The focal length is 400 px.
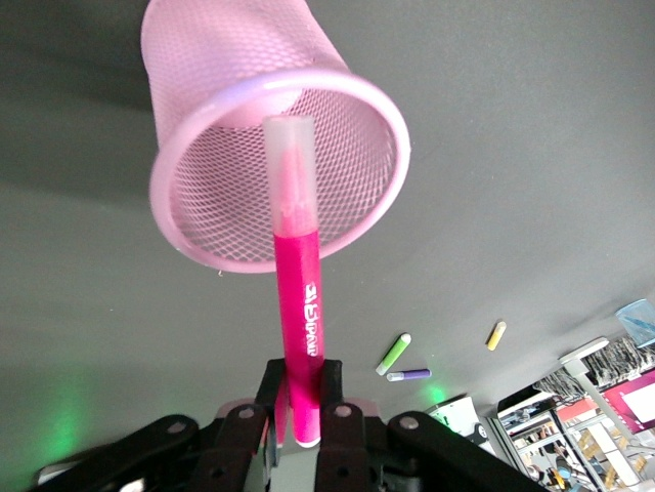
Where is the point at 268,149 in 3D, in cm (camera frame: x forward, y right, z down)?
(11.9, -1.9, -3.0)

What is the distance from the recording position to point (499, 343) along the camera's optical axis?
871mm

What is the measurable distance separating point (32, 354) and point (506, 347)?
91.7 centimetres

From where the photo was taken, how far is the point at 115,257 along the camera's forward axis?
0.268 m

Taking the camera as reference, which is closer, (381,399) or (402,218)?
(402,218)

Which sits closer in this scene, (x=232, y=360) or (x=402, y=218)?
(x=402, y=218)

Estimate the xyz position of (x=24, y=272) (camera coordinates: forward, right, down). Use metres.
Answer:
(0.251, -0.196, 0.014)

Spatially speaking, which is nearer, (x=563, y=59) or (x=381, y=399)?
(x=563, y=59)

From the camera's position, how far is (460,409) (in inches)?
50.09

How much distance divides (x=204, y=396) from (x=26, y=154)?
1.344 ft

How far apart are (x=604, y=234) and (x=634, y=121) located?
0.248 metres

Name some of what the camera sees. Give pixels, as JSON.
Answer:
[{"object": "mesh cup", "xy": [225, 185]}]

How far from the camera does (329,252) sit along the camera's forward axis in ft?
0.572

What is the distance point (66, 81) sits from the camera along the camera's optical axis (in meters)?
0.172

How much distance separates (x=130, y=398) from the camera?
454mm

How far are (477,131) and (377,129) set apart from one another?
18.1 cm

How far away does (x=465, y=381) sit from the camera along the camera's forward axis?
111.1 centimetres

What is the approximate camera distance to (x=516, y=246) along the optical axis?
47.8 cm
